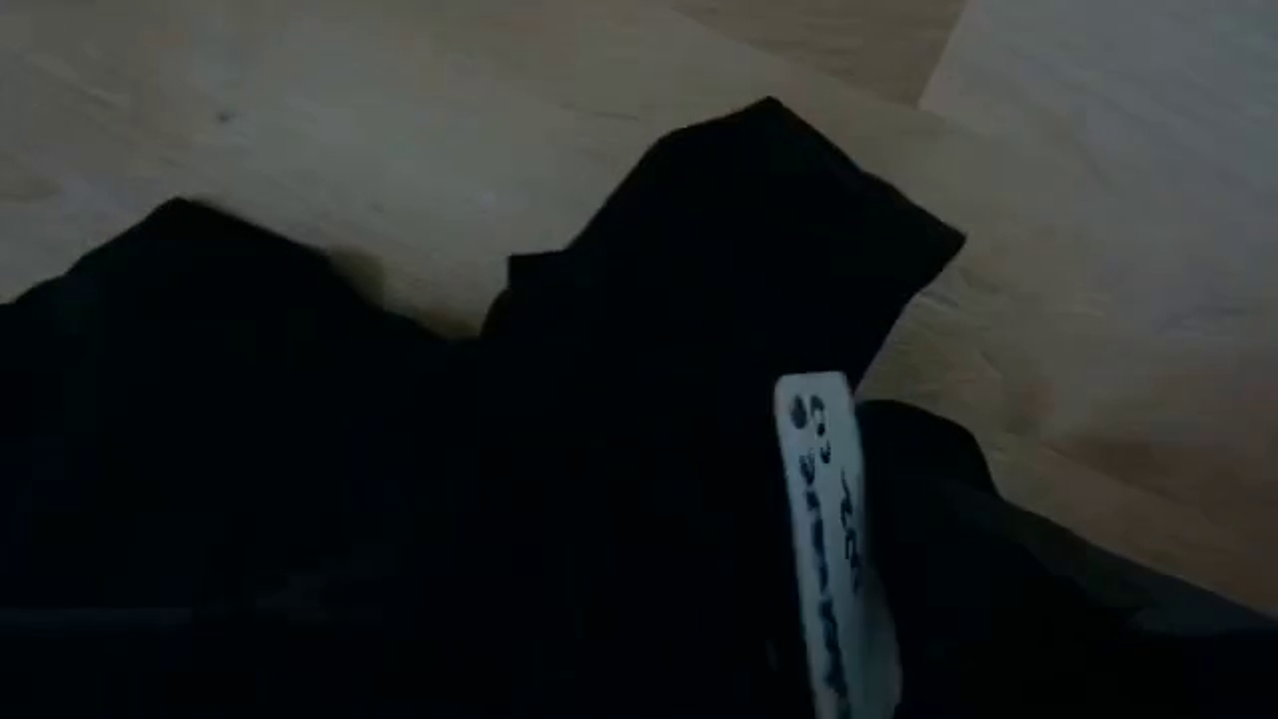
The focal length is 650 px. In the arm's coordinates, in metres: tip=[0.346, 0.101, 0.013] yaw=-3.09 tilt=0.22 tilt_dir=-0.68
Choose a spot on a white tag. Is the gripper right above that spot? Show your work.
White tag: pixel (849, 636)
Going straight down, the gripper lands at: (709, 472)
Error right in the image ≈ 0.023 m
Error up in the image ≈ -0.018 m
Image right, in the arm's axes = (cos(yaw), sin(yaw)) = (cos(-3.09), sin(-3.09)) = (-0.999, -0.052)
Image up, in the arm's axes = (-sin(yaw), cos(yaw)) = (0.052, -0.999)
Move = error right × image right + error up × image up = 0.023 × (-0.999, -0.052) + (-0.018) × (0.052, -0.999) = (-0.024, 0.017) m
New position = tip + move = (0.346, 0.101) + (-0.024, 0.017) = (0.322, 0.118) m
Distance to move = √((-0.024)² + 0.017²) = 0.029 m
Lined up (within 0.02 m)? 0.029 ≥ 0.02, so no
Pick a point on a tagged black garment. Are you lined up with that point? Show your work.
Tagged black garment: pixel (530, 450)
Going straight down, the gripper lands at: (709, 472)
Error right in the image ≈ -0.028 m
Error up in the image ≈ 0.005 m
Image right, in the arm's axes = (cos(yaw), sin(yaw)) = (cos(-3.09), sin(-3.09)) = (-0.999, -0.052)
Image up, in the arm's axes = (-sin(yaw), cos(yaw)) = (0.052, -0.999)
Move = error right × image right + error up × image up = -0.028 × (-0.999, -0.052) + 0.005 × (0.052, -0.999) = (0.028, -0.004) m
New position = tip + move = (0.346, 0.101) + (0.028, -0.004) = (0.374, 0.097) m
Distance to move = √(0.028² + (-0.004)²) = 0.028 m
Lined up (within 0.02 m)? 0.028 ≥ 0.02, so no
